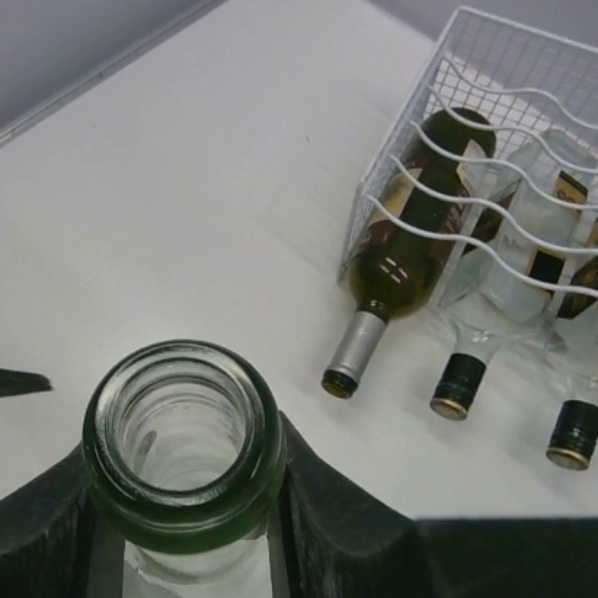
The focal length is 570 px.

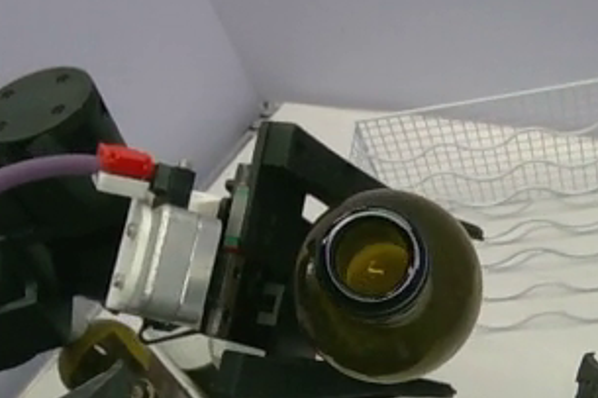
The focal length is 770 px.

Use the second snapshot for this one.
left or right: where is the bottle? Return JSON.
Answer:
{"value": "right"}
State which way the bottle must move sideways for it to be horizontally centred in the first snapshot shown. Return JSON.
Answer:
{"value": "left"}
